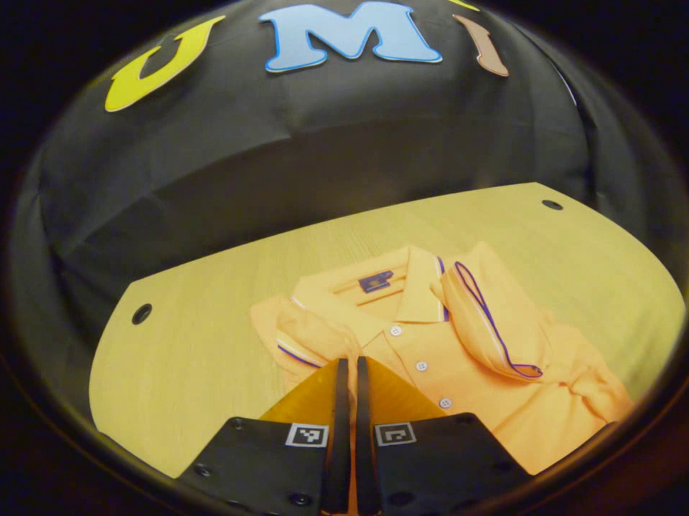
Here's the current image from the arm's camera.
Pixel (207,141) lies at roughly 0.321 metres from the camera.
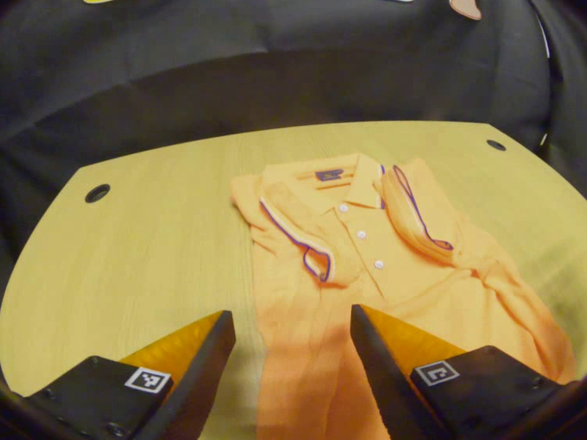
The wooden worktop at (138,264) lies at roughly 0.247 metres from the camera.
